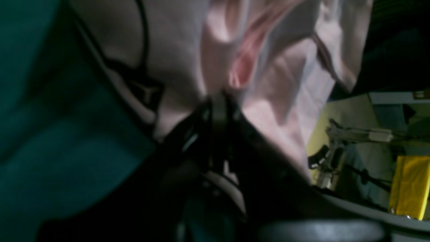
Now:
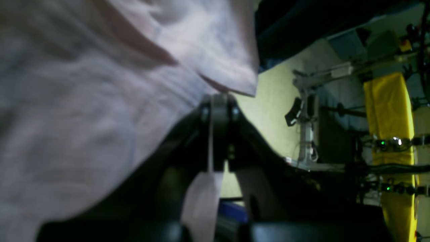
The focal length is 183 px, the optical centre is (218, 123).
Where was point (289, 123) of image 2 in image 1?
[310, 166]
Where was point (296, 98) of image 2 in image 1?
[324, 145]
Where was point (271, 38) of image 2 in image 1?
hidden
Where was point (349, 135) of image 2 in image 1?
[365, 206]
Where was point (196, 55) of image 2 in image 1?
[329, 47]
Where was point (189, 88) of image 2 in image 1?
[318, 65]
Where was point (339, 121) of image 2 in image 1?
[360, 187]
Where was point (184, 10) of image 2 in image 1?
[330, 20]
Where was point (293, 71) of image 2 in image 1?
[330, 119]
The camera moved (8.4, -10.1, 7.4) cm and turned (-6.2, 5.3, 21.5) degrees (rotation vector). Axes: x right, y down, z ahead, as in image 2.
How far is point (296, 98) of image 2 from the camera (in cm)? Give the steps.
In image 1: (324, 145)
Lens distortion: small
With the camera's turn undone = (324, 145) rotated by (6.2, -5.3, -21.5) degrees = (300, 89)
Parallax in y = 89 - 98 = -9 px, too small to triangulate
Estimated depth ≈ 187.8 cm
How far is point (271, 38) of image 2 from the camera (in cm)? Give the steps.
In image 1: hidden, so can't triangulate
Estimated depth ≈ 72.0 cm
